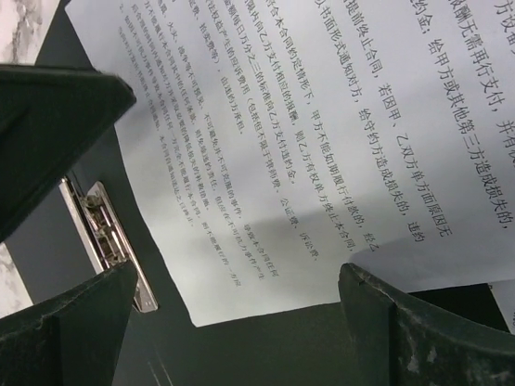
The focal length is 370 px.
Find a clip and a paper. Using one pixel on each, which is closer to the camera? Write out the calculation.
Clip: pixel (109, 248), depth: about 25.5 cm
Paper: pixel (302, 138), depth: about 14.6 cm
Comparison: 14.6 < 25.5
Answer: paper
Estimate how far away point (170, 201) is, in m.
0.212
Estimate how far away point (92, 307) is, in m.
0.110
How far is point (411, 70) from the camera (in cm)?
11.5
